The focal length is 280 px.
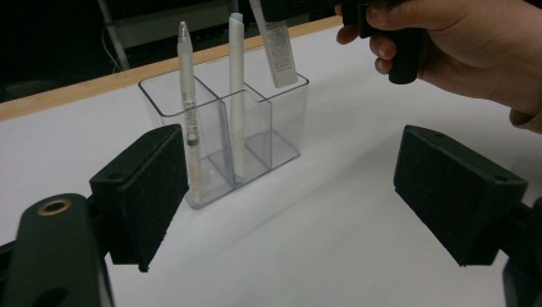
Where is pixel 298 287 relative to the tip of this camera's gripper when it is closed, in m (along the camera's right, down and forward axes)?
(0.010, 0.089, 0.083)

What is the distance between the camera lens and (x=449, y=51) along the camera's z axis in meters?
0.21

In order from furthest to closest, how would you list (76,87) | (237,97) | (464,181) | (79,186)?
(76,87) > (79,186) > (237,97) > (464,181)

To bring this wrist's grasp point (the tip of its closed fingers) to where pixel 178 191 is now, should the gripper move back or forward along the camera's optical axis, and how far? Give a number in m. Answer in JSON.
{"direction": "back", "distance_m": 0.019}

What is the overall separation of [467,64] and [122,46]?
1758 mm

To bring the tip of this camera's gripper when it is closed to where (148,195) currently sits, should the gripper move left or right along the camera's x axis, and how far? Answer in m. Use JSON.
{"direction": "left", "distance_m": 0.043}

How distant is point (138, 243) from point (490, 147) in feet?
1.20

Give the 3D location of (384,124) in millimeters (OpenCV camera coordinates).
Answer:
(140, -34, 338)

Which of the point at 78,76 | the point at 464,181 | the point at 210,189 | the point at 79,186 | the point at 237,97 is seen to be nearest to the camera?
the point at 464,181

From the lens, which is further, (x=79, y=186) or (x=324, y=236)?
(x=79, y=186)

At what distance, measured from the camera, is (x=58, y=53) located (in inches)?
61.30

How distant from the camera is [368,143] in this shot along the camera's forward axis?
31.2 centimetres

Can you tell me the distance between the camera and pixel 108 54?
1.61 metres

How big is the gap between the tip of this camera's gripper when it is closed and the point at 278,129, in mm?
139

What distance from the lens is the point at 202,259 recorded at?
212 mm

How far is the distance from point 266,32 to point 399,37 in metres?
0.11

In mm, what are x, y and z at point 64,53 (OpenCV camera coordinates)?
(-1169, -568, 1562)

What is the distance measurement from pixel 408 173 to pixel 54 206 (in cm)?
10.3

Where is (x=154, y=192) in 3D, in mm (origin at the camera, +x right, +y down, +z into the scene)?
(-32, 11, 77)

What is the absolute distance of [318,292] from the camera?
19.3 cm

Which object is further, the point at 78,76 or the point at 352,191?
the point at 78,76

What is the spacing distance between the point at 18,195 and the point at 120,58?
5.130ft

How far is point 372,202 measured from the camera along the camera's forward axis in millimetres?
251

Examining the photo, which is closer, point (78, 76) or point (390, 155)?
point (390, 155)

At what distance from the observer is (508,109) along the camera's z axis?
0.36 m

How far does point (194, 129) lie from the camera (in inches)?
7.66

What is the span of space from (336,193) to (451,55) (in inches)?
5.74
